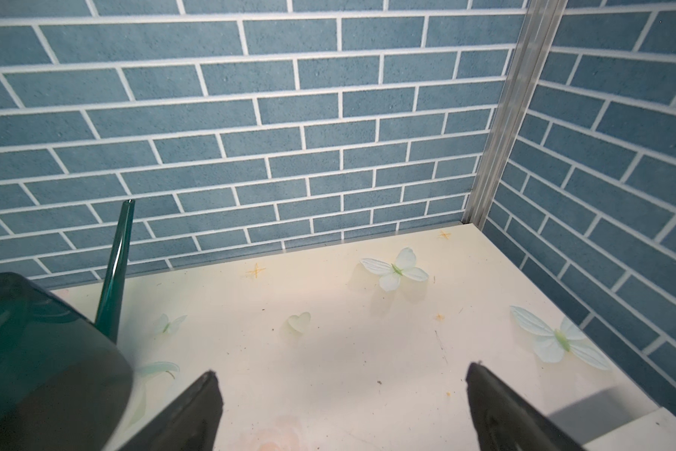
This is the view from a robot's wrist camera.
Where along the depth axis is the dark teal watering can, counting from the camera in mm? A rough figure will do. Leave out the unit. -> 197
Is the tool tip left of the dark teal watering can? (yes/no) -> No.
